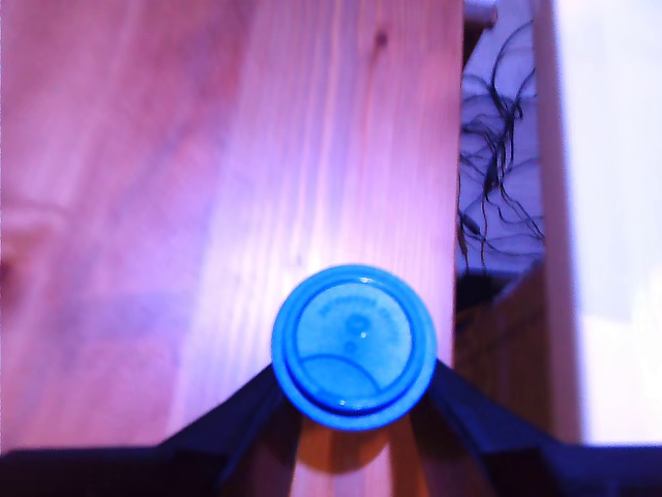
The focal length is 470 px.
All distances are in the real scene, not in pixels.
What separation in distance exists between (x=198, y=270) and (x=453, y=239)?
0.290ft

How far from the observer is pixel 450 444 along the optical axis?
0.294 feet

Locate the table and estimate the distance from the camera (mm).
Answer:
(155,207), 160 mm

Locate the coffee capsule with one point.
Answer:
(355,346)

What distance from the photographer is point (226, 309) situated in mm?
152

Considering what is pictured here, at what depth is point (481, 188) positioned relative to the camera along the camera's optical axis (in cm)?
95.7

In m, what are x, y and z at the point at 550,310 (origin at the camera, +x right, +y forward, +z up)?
(0.078, 0.167, -0.022)

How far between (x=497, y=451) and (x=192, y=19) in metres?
0.184

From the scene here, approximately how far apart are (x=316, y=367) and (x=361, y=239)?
0.074 metres

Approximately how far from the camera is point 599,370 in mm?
146

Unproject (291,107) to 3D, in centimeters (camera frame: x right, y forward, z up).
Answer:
(-1.5, 17.8, 5.4)

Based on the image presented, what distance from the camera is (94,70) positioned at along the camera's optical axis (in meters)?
0.175

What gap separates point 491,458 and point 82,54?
0.188 metres

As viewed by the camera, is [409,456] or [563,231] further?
[563,231]

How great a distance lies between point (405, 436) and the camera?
0.144 meters

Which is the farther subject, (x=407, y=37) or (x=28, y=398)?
(x=407, y=37)

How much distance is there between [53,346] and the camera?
14.3 centimetres

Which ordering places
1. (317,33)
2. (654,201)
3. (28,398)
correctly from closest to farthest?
(28,398)
(654,201)
(317,33)

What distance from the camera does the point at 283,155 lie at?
0.561 feet
